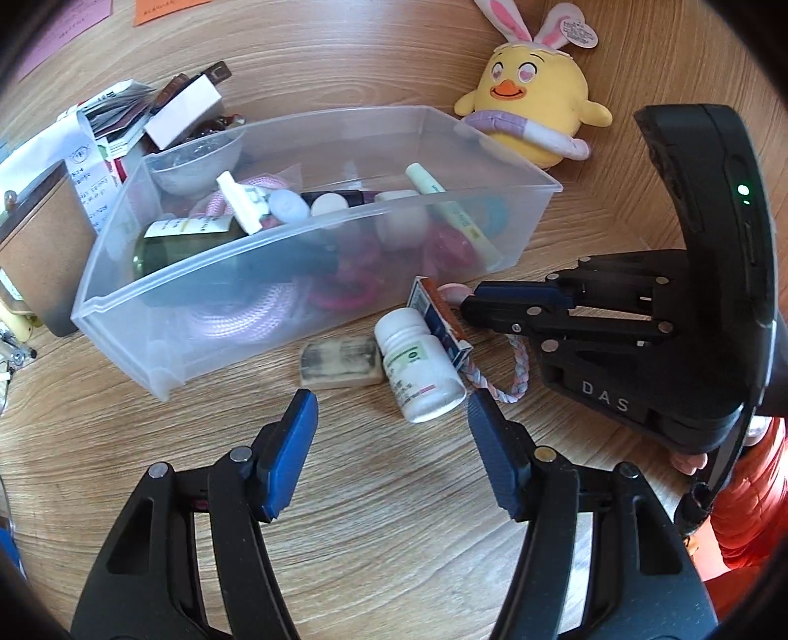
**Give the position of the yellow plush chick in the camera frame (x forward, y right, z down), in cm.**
(22.9, 15.2, -26.0)

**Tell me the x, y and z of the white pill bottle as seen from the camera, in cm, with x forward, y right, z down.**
(12.0, 1.4, 2.8)

